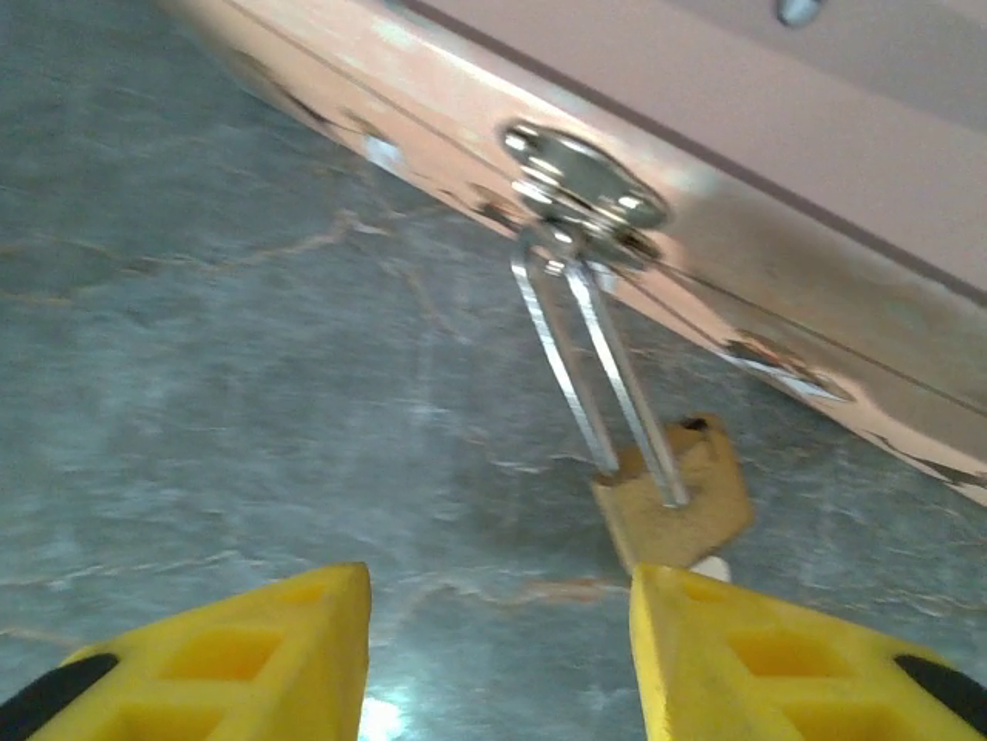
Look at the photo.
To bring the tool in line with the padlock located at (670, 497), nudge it right.
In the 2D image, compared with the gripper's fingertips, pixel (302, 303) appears higher.
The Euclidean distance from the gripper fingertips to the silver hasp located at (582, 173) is 6.3 cm.
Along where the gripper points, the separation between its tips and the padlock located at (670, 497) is 2.8 cm.
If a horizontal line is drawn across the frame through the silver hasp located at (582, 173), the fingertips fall below it.
